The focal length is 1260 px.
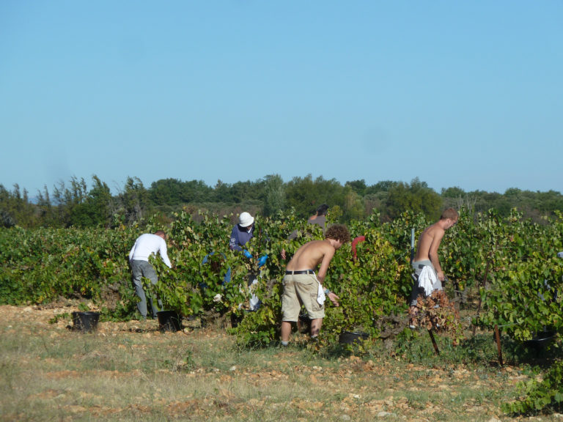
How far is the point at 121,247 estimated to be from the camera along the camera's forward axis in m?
23.0

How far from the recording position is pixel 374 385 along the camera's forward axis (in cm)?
1075

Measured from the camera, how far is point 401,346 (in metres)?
12.7

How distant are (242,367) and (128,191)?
6433 centimetres

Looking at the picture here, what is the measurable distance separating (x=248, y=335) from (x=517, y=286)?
117 inches

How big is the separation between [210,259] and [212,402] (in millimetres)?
6508

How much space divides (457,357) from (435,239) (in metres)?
1.84

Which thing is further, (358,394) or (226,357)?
(226,357)

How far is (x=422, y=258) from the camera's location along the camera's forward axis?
1387cm

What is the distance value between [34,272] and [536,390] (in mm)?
15748

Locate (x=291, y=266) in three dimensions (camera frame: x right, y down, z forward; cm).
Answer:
(10, 57, 1292)

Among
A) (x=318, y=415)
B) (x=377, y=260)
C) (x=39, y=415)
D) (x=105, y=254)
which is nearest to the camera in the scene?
(x=39, y=415)

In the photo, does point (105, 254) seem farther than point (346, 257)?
Yes

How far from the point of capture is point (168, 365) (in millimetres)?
11180

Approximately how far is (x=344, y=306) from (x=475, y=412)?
3.86 metres

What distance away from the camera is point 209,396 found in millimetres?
9070

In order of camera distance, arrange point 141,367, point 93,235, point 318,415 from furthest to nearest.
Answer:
1. point 93,235
2. point 141,367
3. point 318,415

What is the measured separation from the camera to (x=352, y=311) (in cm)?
1287

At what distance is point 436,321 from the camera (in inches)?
469

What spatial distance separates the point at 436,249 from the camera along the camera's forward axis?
13805mm

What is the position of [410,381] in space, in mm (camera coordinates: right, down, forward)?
(1130, 1497, 11062)

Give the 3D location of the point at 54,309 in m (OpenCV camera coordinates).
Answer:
(-3.90, 1.69, 21.66)

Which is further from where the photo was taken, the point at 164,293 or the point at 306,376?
the point at 164,293
